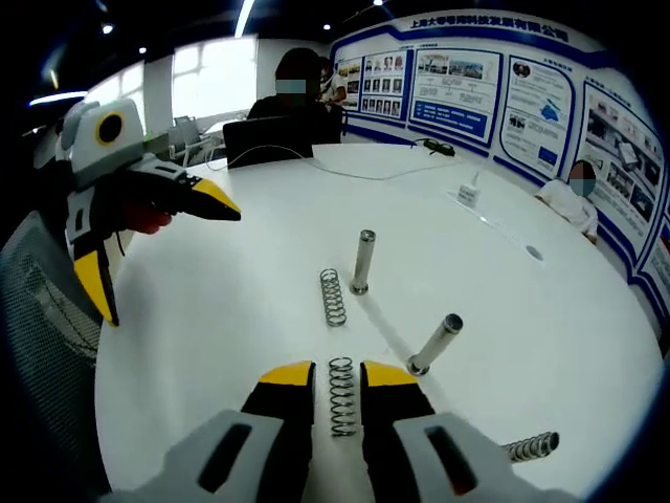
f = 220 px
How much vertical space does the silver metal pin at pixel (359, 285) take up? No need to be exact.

6 centimeters

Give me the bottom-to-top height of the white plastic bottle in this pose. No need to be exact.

4 centimeters

